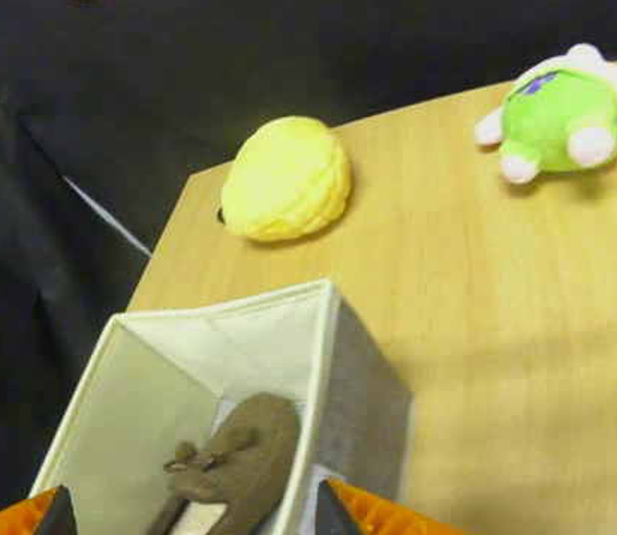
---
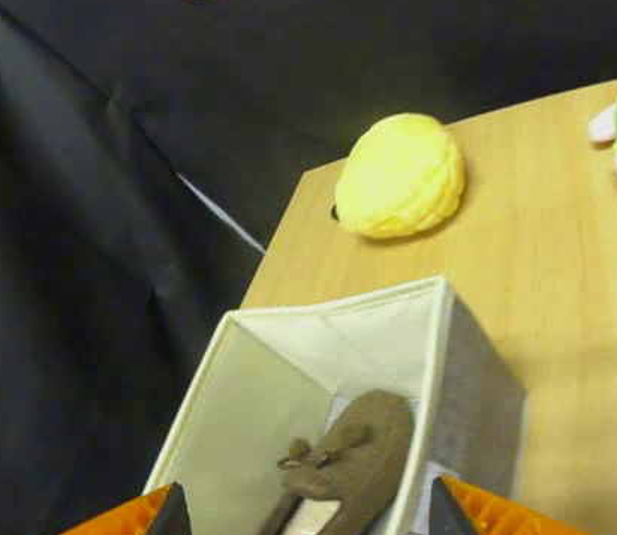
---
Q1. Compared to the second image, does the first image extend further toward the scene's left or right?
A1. right

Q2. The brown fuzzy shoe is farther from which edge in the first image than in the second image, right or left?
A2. right

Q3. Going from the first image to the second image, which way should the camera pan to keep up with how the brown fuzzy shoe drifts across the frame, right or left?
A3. right

